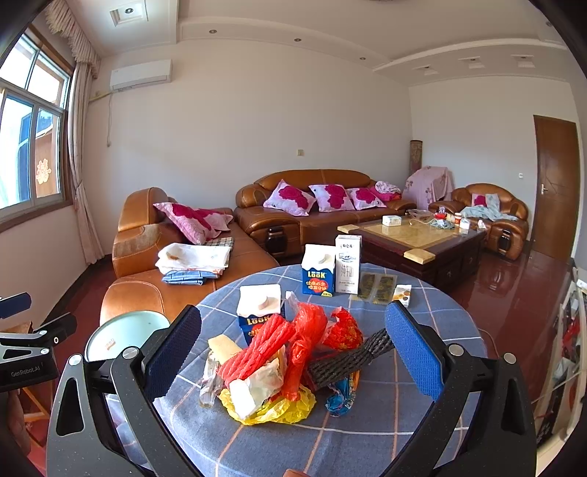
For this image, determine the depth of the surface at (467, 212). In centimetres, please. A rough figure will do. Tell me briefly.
Roughly 217 cm.
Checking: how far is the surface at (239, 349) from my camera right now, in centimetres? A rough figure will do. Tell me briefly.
Estimated at 27 cm.
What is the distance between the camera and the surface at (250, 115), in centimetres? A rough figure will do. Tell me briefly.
I'd estimate 255 cm.
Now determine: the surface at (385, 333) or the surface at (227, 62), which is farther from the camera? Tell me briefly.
The surface at (227, 62) is more distant.
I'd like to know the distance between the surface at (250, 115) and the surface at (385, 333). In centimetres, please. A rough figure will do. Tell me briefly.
About 294 cm.
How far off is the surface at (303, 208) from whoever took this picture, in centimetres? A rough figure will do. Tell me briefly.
The camera is 237 cm from the surface at (303, 208).
